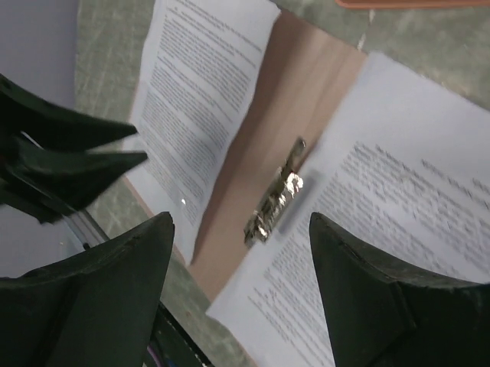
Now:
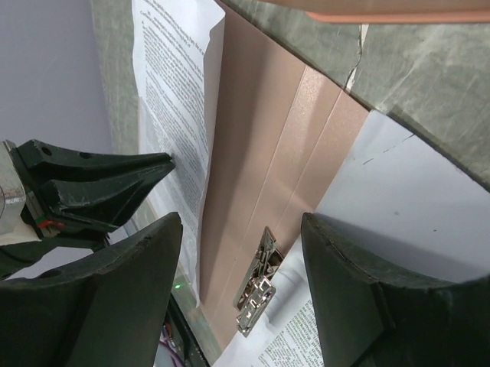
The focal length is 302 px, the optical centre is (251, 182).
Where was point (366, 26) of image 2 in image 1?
[372, 10]
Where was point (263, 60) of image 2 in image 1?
[297, 35]
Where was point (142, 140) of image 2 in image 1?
[133, 118]
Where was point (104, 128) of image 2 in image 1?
hidden
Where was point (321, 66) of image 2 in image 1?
[342, 36]
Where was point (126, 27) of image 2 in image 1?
[136, 18]
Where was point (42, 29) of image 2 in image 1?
[20, 12]
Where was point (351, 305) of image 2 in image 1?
on the gripper
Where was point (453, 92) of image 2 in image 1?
[417, 40]
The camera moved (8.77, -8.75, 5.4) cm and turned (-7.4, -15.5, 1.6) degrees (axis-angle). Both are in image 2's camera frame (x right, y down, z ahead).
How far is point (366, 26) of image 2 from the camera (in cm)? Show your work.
Match in image 1: (372, 10)
Lens distortion: small
With the camera's turn undone = (372, 10) rotated by (7.4, 15.5, -1.6) degrees = (494, -90)
Parallax in x = 494 - 366 = 128 px
Pixels from centre = 494 - 251 = 243 px
Depth = (focal length · move right - pixels from centre · move ahead) / parallax = (302 · 8.77 - 243 · 5.4) / 128 = (2648.54 - 1312.2) / 128 = 1336.34 / 128 = 10.4 cm
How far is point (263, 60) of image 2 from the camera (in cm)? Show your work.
Match in image 1: (297, 35)
Lens distortion: small
With the camera's turn undone = (297, 35) rotated by (7.4, 15.5, -1.6) degrees = (389, -35)
Parallax in x = 389 - 263 = 126 px
Pixels from centre = 389 - 251 = 138 px
Depth = (focal length · move right - pixels from centre · move ahead) / parallax = (302 · 8.77 - 138 · 5.4) / 126 = (2648.54 - 745.2) / 126 = 1903.34 / 126 = 15.1 cm
